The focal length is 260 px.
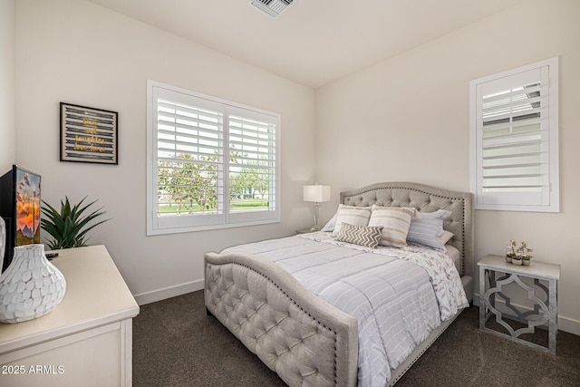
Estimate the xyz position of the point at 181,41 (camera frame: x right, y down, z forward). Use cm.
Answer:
(-124, -174, 298)

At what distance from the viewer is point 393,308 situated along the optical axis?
4.96 ft

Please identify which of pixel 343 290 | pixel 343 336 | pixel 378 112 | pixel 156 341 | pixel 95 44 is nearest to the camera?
pixel 343 336

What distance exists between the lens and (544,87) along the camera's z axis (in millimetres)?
2307

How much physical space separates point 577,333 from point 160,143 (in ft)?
13.8

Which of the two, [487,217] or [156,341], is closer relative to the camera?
[156,341]

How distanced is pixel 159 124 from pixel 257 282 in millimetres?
2118

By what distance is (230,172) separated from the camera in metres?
3.38

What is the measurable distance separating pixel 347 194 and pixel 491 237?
5.58 ft

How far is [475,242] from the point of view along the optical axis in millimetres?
2709

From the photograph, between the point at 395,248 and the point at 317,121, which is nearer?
the point at 395,248

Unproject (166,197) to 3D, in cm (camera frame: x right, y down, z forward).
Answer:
(-136, 4, 287)

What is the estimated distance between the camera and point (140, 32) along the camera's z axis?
2.70 metres

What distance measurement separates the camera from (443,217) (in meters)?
2.66

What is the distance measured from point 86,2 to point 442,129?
12.4 ft

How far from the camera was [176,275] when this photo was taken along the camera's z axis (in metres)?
2.99

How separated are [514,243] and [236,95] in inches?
133

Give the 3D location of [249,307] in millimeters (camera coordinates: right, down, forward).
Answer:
(-278, 787, 1796)

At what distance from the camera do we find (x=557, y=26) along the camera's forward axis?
2.25 m

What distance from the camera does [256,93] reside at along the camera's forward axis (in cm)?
364

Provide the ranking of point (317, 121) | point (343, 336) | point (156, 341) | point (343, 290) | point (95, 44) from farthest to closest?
point (317, 121) → point (95, 44) → point (156, 341) → point (343, 290) → point (343, 336)

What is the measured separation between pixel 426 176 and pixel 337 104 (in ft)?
5.80

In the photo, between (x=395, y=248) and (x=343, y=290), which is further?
(x=395, y=248)
